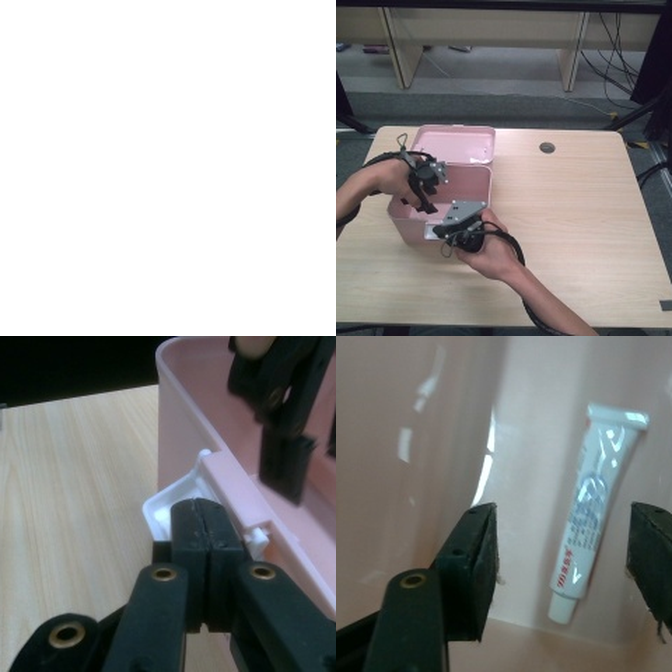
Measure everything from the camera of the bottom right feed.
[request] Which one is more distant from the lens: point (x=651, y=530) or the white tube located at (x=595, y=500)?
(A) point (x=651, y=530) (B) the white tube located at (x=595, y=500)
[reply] (B) the white tube located at (x=595, y=500)
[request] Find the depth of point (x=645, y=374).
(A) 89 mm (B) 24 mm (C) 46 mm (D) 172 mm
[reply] (D) 172 mm
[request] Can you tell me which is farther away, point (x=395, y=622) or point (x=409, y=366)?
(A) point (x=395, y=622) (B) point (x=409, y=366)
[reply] (B) point (x=409, y=366)
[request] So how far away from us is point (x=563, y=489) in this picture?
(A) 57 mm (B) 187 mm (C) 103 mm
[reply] (B) 187 mm
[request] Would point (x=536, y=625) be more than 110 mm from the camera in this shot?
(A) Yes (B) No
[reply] (A) Yes
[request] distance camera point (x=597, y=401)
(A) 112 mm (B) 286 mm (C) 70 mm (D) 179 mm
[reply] (D) 179 mm
